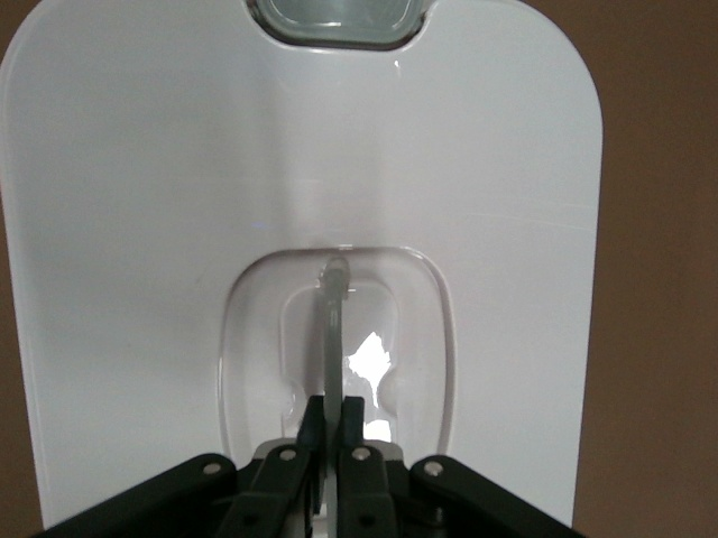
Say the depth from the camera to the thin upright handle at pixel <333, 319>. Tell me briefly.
I'd say 16.4 cm.

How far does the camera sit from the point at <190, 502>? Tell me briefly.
It's roughly 10.1 cm from the lens.

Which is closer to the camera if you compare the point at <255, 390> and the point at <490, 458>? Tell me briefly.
The point at <255, 390> is in front.

